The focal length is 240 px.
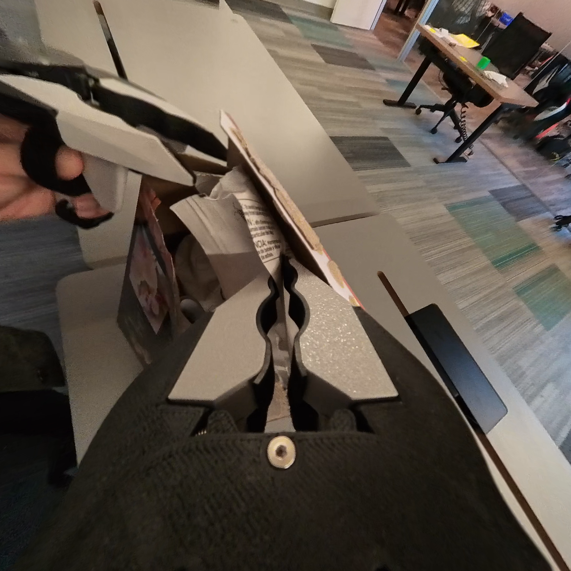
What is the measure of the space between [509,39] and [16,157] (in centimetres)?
429.3

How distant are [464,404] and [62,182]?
664 millimetres

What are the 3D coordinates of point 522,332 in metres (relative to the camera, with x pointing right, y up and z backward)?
(1.760, -0.345, -1.776)

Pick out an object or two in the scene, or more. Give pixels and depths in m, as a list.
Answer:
- grey counter (191,62): 0.822 m

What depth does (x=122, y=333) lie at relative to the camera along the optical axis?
13.92 inches

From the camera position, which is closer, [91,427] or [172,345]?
[172,345]

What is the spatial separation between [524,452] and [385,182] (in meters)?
2.139

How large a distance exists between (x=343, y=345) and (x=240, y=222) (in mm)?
90

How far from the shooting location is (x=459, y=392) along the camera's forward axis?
482mm

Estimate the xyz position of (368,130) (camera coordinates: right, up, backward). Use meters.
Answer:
(0.870, 1.620, -2.498)

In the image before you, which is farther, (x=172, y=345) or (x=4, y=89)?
(x=4, y=89)

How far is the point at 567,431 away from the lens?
1.481 metres

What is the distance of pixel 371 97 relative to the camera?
9.529ft

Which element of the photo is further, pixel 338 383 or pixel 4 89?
pixel 4 89

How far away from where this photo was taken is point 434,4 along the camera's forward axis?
3367 millimetres

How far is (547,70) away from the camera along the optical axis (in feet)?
9.597

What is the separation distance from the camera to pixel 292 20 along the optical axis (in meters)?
3.317

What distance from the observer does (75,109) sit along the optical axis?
0.393 feet
